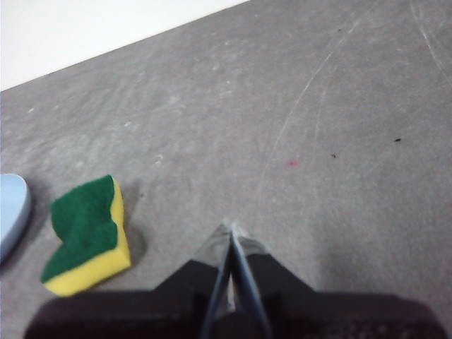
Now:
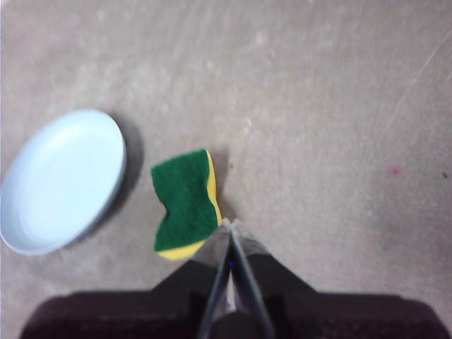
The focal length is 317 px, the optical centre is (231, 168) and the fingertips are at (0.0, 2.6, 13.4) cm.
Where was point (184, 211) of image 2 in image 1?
[80, 232]
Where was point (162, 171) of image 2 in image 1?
[61, 202]
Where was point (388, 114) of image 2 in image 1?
[280, 125]
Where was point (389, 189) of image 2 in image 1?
[288, 177]
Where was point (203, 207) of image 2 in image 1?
[102, 225]
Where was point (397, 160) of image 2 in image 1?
[293, 154]
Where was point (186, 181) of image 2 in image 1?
[86, 205]
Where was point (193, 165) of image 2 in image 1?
[95, 190]
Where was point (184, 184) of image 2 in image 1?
[84, 207]
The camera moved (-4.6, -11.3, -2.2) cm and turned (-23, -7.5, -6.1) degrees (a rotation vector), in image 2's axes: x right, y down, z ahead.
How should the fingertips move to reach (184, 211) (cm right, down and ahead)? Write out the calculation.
Same point in image 1: (80, 232)
Lens distortion: small
With the camera's turn undone = (80, 232) rotated by (23, 7.5, 6.1) degrees = (128, 89)
Shift in y = 89 − 211 = -122 px
Pixels from centre = 89 − 168 = -79 px
Depth = (focal length × move down − pixels from centre × move ahead) / shift = (317 × (-11.3) − (-79) × (-2.2)) / (-122) = (-3582.1 − 173.8) / (-122) = -3755.9 / (-122) = 30.8 cm
Right of the camera = (x − centre x) × depth / focal length = (184 − 231) × 30.8 / 317 = -4.6 cm
Down from the camera = (y − centre y) × depth / focal length = (211 − 168) × 30.8 / 317 = 4.2 cm
From the fingertips = (right, down, depth) − fingertips = (-4.6, 4.2, 30.8) − (0.0, 2.6, 13.4) = (-4.6, 1.6, 17.4) cm
Between the fingers? no
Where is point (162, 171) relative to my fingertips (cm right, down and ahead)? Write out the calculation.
Same point in image 1: (61, 202)
Lens distortion: small
With the camera's turn undone = (61, 202) rotated by (23, 7.5, 6.1) degrees = (109, 57)
Shift in y = 57 − 171 = -114 px
Pixels from centre = 57 − 168 = -111 px
Depth = (focal length × move down − pixels from centre × move ahead) / shift = (317 × (-11.3) − (-111) × (-2.2)) / (-114) = (-3582.1 − 244.2) / (-114) = -3826.3 / (-114) = 33.6 cm
Right of the camera = (x − centre x) × depth / focal length = (162 − 231) × 33.6 / 317 = -7.3 cm
Down from the camera = (y − centre y) × depth / focal length = (171 − 168) × 33.6 / 317 = 0.3 cm
From the fingertips = (right, down, depth) − fingertips = (-7.3, 0.3, 33.6) − (0.0, 2.6, 13.4) = (-7.3, -2.3, 20.2) cm
Between the fingers? no
